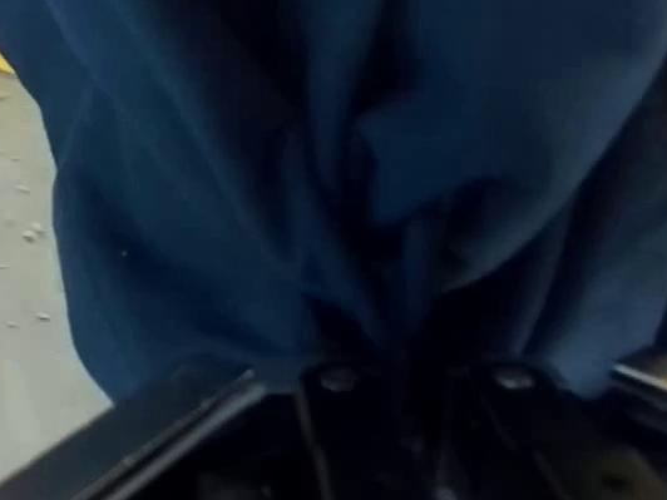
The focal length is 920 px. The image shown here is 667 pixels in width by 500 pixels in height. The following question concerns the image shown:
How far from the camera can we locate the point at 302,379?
0.414 feet

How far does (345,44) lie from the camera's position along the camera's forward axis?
0.132 m

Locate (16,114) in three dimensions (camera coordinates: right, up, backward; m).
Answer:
(-0.214, 0.092, -0.600)

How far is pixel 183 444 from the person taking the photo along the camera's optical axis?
112 millimetres

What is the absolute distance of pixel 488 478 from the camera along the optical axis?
120 millimetres

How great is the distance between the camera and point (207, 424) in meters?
0.116

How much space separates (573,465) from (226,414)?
0.140 feet

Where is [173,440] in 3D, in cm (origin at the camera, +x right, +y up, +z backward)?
(-2.0, -2.4, -11.2)

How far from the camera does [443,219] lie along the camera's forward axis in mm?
137

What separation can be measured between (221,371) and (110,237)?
0.042m

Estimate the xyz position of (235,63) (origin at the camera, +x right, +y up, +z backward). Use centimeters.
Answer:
(-1.5, 2.7, -13.4)

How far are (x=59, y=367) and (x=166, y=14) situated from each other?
17.17 inches

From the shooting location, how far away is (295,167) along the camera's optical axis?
13.8 centimetres

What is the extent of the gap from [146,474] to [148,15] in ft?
0.213

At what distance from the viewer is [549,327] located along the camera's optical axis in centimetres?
15.0

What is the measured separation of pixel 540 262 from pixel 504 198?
15 mm

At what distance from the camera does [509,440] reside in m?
0.113
